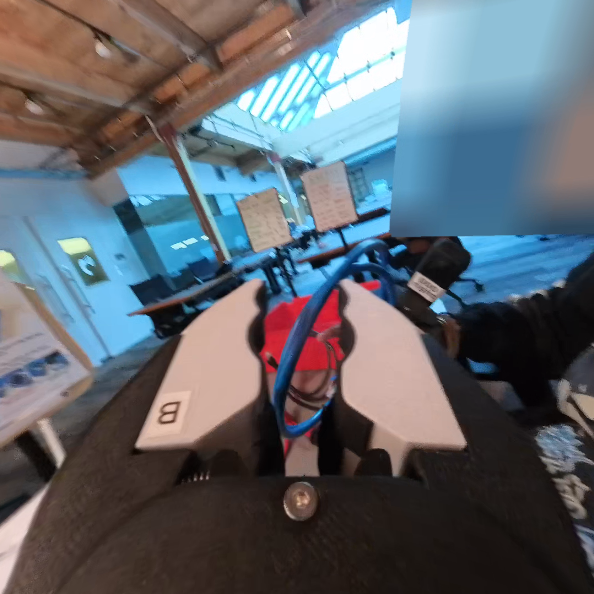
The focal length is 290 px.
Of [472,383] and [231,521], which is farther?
[472,383]

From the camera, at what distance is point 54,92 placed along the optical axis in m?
3.73

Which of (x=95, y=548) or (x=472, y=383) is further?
(x=472, y=383)

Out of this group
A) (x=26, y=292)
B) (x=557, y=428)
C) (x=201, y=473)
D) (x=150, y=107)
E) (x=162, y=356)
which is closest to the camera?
(x=201, y=473)

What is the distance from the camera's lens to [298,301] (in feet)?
2.53

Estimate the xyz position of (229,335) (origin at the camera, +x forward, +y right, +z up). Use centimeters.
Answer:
(9.3, -2.2, -1.3)

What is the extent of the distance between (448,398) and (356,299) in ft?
0.16

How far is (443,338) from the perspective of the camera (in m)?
0.35

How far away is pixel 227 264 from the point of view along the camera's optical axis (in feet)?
10.06

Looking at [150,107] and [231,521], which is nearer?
[231,521]

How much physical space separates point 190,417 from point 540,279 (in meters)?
2.78

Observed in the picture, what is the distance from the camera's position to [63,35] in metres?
3.02

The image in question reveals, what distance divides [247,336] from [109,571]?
2.32 inches

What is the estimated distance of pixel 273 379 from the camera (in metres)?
0.61

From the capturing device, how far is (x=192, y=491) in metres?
0.05

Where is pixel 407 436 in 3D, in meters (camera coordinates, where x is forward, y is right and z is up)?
(0.062, 0.024, -0.031)

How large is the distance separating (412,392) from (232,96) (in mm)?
5082

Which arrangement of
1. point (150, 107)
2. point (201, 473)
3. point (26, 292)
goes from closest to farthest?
point (201, 473) < point (26, 292) < point (150, 107)

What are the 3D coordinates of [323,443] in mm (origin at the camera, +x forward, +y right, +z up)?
(335, 32, -176)

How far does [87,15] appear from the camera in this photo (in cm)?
288.7

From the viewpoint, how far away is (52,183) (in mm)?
4686

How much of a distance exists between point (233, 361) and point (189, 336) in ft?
0.07

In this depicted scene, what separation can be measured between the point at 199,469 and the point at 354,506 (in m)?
0.04
